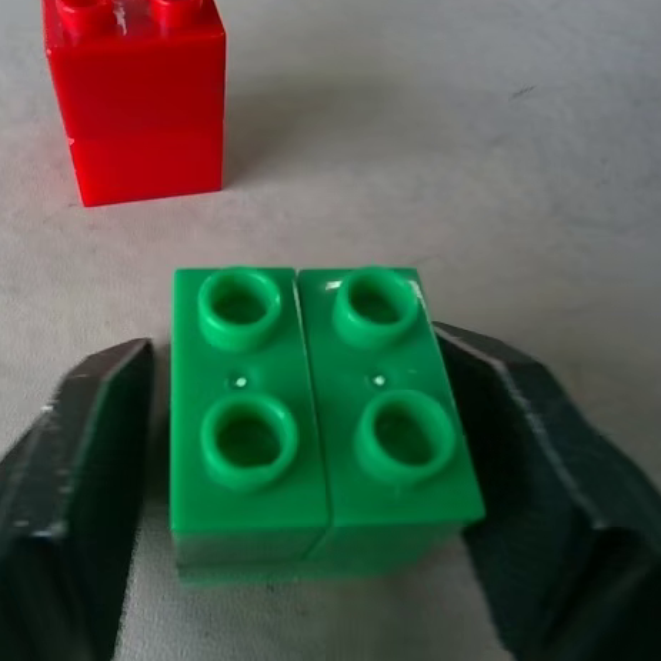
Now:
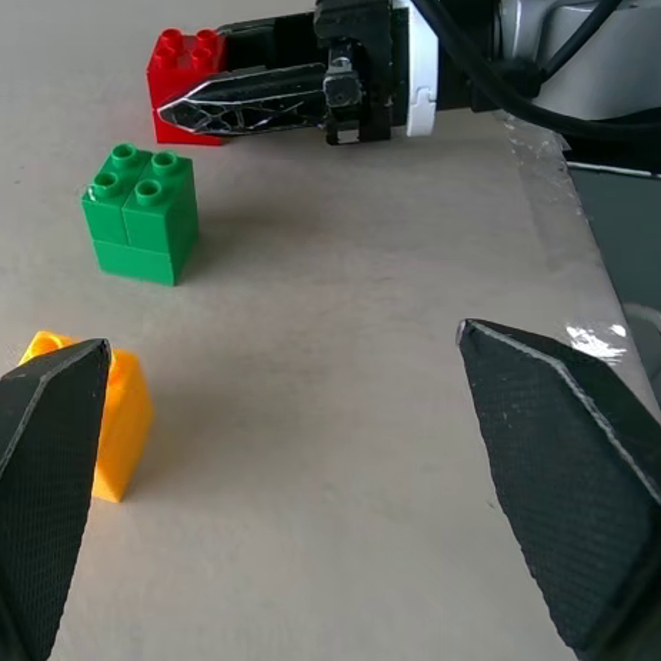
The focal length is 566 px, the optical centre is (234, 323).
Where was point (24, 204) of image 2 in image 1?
out of view
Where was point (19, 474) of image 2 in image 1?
on the gripper
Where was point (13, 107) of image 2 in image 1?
out of view
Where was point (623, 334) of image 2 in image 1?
out of view
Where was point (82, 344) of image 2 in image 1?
on the gripper
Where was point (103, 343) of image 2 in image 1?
on the gripper
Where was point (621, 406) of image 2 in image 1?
on the gripper
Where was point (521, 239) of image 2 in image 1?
out of view
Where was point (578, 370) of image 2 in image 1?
on the gripper
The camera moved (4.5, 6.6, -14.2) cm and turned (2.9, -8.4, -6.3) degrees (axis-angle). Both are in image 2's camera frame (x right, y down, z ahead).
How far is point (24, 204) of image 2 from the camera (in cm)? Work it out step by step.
Match in image 1: out of view, so can't triangulate
Depth by eye ~ 24.8 cm
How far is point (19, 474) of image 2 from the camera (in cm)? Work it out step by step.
Match in image 1: it moves with the camera, so can't triangulate
Depth by eye ~ 6.6 cm
